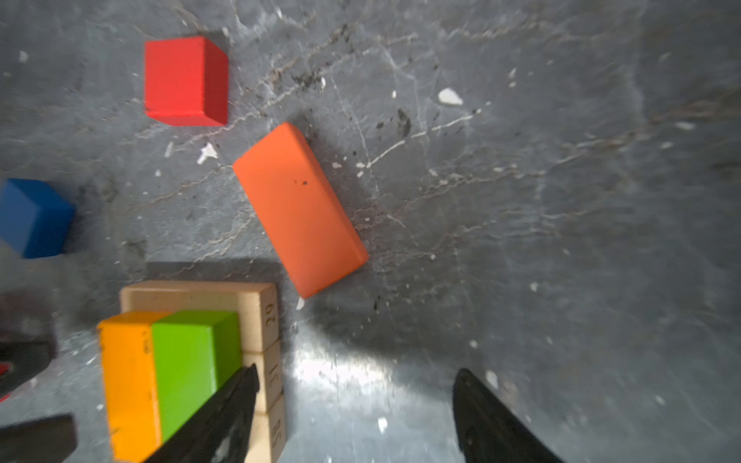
- Would a right-to-left scan of this photo reach the red cube at (184,80) before the orange-red bar at (298,208)?
- No
- Suppose the image is mirrored so that its left and right trade places. Is the green bar at (188,361) then on the right or left side?
- Right
- Which side edge of the image is the red cube at (184,80) not nearer to than the orange-red bar at (298,208), left or right?
- Right
- If you convert top-origin pixel y to y-up coordinates using y' = height - y, which has the smaller y', the green bar at (188,361) or the red cube at (184,80)?
- The green bar
